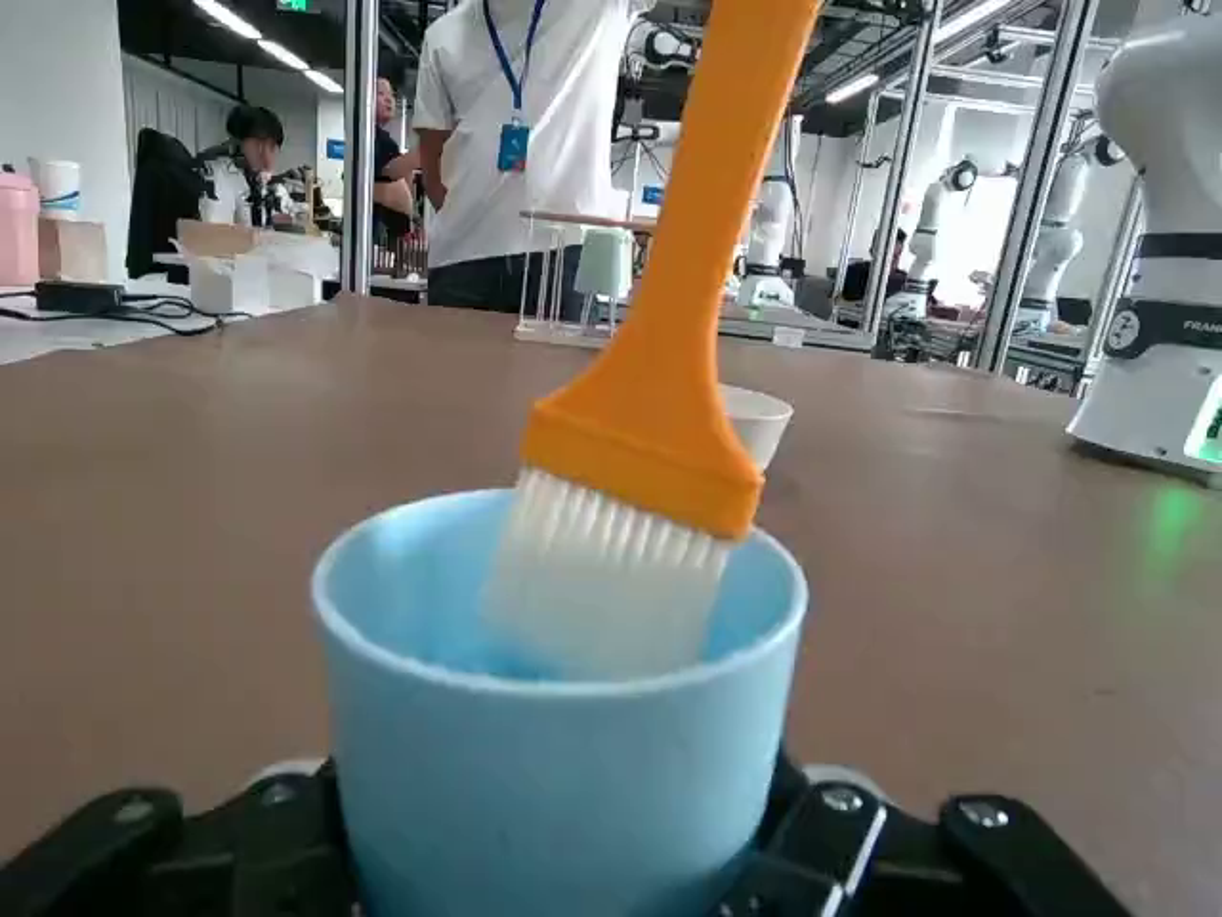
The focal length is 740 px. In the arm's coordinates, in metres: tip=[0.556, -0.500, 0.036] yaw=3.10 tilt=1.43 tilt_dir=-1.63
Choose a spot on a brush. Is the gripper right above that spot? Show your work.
Brush: at (661, 342)
Spot straight below the gripper: (559, 864)
Offset right in the image: about 0.008 m
Offset up in the image: about -0.026 m (measured parallel to the ground, though from here the point appears above the landing spot)
Image right, in the arm's axes = (cos(yaw), sin(yaw)) = (cos(3.10), sin(3.10)) = (-0.999, 0.042)
Image up, in the arm's axes = (-sin(yaw), cos(yaw)) = (-0.042, -0.999)
Move = offset right * image right + offset up * image up = 0.008 * (-0.999, 0.042) + (-0.026) * (-0.042, -0.999) = (-0.007, 0.026) m
New position = tip + move = (0.556, -0.500) + (-0.007, 0.026) = (0.549, -0.474) m
Length of the move = sqrt((-0.007)^2 + 0.026^2) = 0.027 m
Lined up (within 0.02 m)? 0.027 >= 0.02, so no
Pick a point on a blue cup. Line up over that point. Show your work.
Blue cup: at (556, 744)
Spot straight below the gripper: (559, 864)
Offset right in the image: about -0.001 m
Offset up in the image: about -0.072 m (measured parallel to the ground, though from here the point appears above the landing spot)
Image right, in the arm's axes = (cos(yaw), sin(yaw)) = (cos(3.10), sin(3.10)) = (-0.999, 0.042)
Image up, in the arm's axes = (-sin(yaw), cos(yaw)) = (-0.042, -0.999)
Move = offset right * image right + offset up * image up = -0.001 * (-0.999, 0.042) + (-0.072) * (-0.042, -0.999) = (0.004, 0.072) m
New position = tip + move = (0.556, -0.500) + (0.004, 0.072) = (0.560, -0.428) m
Length of the move = sqrt(0.004^2 + 0.072^2) = 0.072 m
Lined up already (within 0.02 m)? 0.072 >= 0.02, so no
